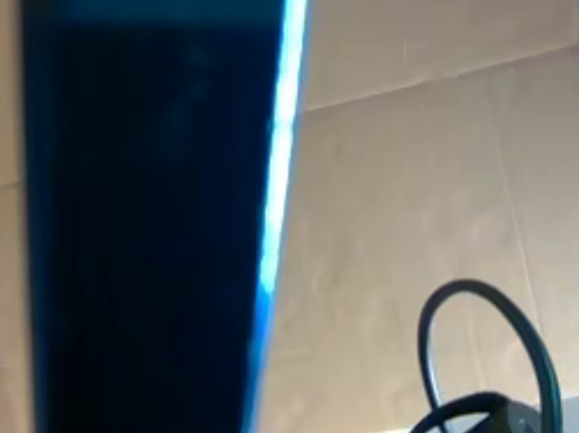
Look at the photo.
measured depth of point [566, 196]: 0.987 meters
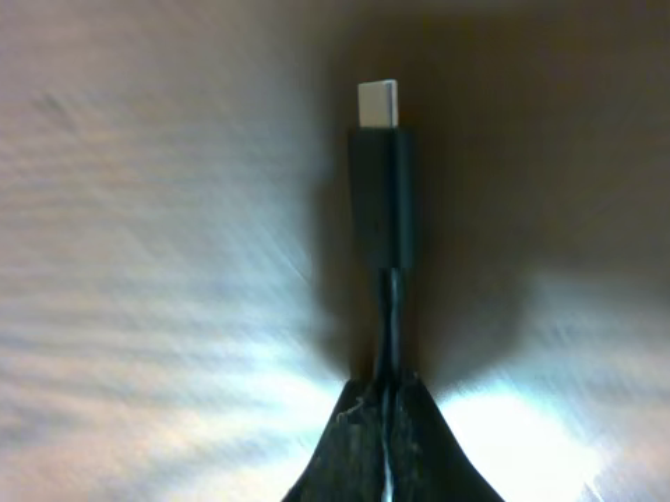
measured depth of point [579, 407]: 0.086 meters
